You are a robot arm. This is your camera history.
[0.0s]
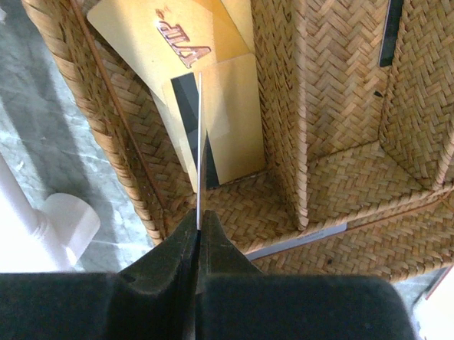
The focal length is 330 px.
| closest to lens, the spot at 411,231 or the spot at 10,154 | the spot at 10,154 |
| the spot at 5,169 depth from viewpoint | 5.6 inches |
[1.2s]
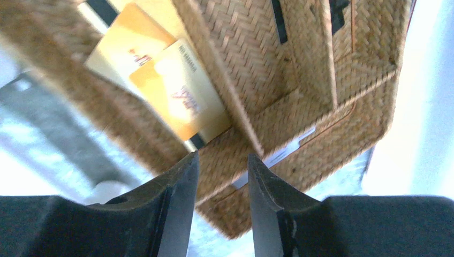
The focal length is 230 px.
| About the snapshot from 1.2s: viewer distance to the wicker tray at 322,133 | 13.0 inches |
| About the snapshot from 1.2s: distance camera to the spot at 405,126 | 15.1 inches |
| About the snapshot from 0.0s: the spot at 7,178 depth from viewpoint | 5.7 inches |
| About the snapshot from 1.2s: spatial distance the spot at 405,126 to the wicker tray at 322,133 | 6.8 inches |
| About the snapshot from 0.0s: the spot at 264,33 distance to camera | 6.4 inches |
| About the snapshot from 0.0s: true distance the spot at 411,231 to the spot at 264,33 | 9.3 inches |
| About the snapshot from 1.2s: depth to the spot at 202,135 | 9.6 inches |
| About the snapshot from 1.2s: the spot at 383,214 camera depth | 1.2 inches |
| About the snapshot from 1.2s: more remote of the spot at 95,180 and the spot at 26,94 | the spot at 95,180 |
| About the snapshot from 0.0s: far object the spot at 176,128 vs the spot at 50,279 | the spot at 176,128 |
